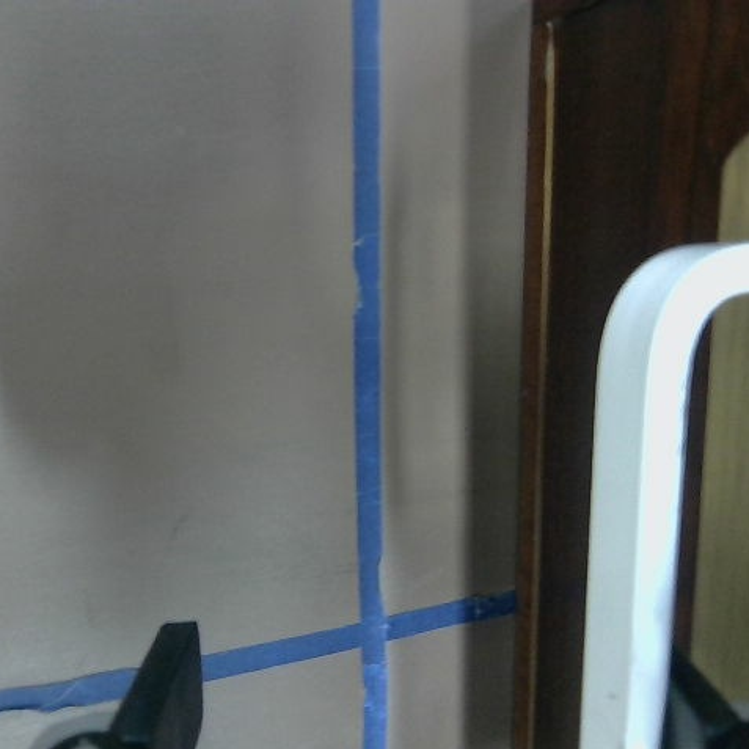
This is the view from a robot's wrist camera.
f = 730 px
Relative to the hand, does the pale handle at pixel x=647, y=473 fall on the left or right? Right.
